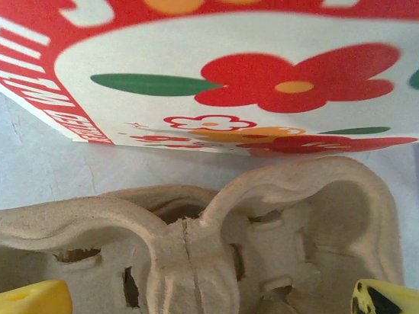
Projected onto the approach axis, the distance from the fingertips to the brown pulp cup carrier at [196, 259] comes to 1.3in.
